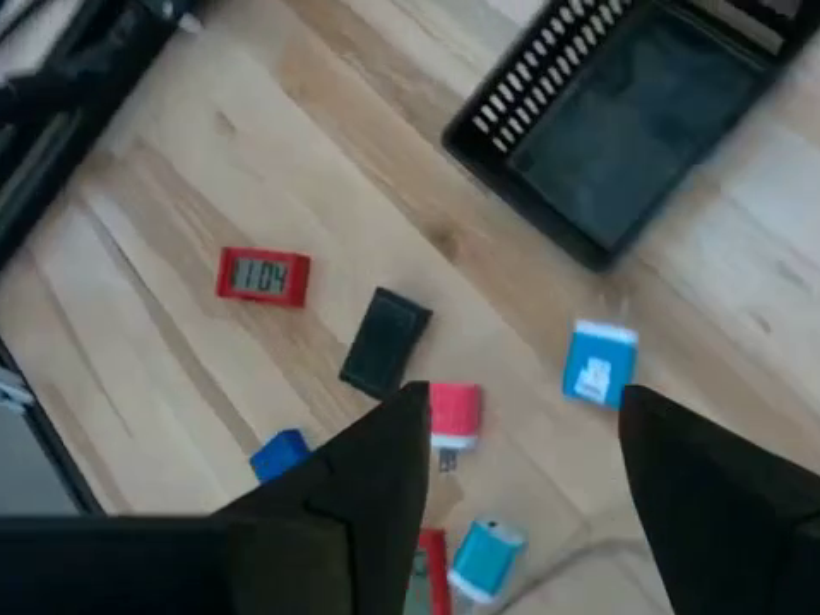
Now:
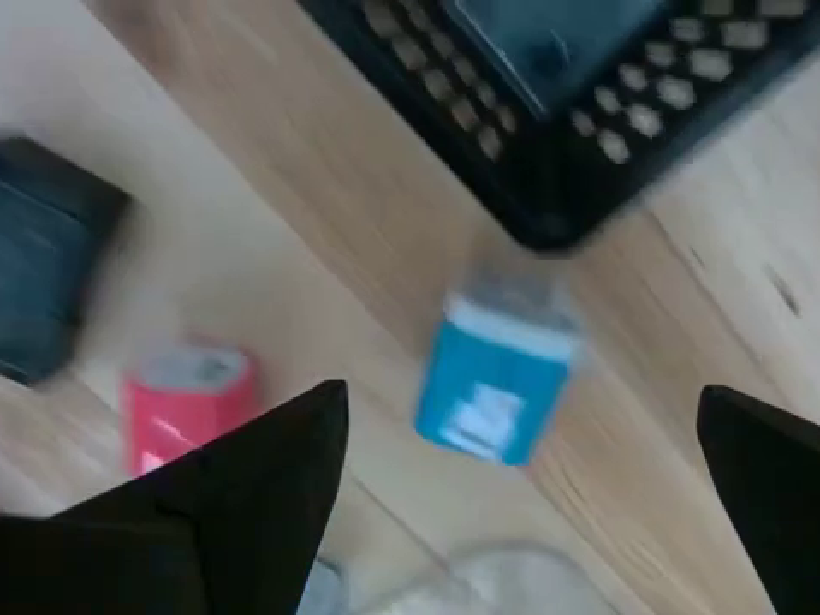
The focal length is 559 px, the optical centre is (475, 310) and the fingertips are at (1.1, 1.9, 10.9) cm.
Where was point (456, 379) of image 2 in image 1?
[580, 359]
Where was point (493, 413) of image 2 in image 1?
[598, 373]
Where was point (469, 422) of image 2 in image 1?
[587, 380]
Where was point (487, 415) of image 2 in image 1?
[595, 374]
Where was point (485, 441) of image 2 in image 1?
[596, 389]
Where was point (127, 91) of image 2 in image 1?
[438, 268]
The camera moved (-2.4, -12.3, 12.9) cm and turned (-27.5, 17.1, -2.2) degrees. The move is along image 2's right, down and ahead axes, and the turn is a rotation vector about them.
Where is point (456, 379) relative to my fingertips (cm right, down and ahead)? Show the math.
In image 1: (580, 359)
Lens distortion: small
Corrected for the turn = (580, 359) rotated by (27.5, -17.1, 2.2) degrees = (413, 78)
Shift in y = 78 − 379 = -301 px
Pixels from centre = 78 − 310 = -232 px
Depth = (focal length × move down − pixels from centre × move ahead) / shift = (559 × (-12.3) − (-232) × 12.9) / (-301) = (-6875.7 − (-2992.8)) / (-301) = -3882.9 / (-301) = 12.9 cm
Right of the camera = (x − centre x) × depth / focal length = (456 − 475) × 12.9 / 559 = -0.4 cm
Down from the camera = (y − centre y) × depth / focal length = (379 − 310) × 12.9 / 559 = 1.6 cm
Offset = (right, down, depth) − fingertips = (-0.4, 1.6, 12.9) − (1.1, 1.9, 10.9) = (-1.5, -0.3, 2.0) cm
Between the fingers? no
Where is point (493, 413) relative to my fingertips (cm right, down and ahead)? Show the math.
In image 1: (598, 373)
Lens distortion: small
Corrected for the turn = (598, 373) rotated by (27.5, -17.1, 2.2) degrees = (431, 96)
Shift in y = 96 − 413 = -317 px
Pixels from centre = 96 − 310 = -214 px
Depth = (focal length × move down − pixels from centre × move ahead) / shift = (559 × (-12.3) − (-214) × 12.9) / (-317) = (-6875.7 − (-2760.6)) / (-317) = -4115.1 / (-317) = 13.0 cm
Right of the camera = (x − centre x) × depth / focal length = (493 − 475) × 13.0 / 559 = 0.4 cm
Down from the camera = (y − centre y) × depth / focal length = (413 − 310) × 13.0 / 559 = 2.4 cm
Offset = (right, down, depth) − fingertips = (0.4, 2.4, 13.0) − (1.1, 1.9, 10.9) = (-0.7, 0.5, 2.1) cm
Between the fingers? no
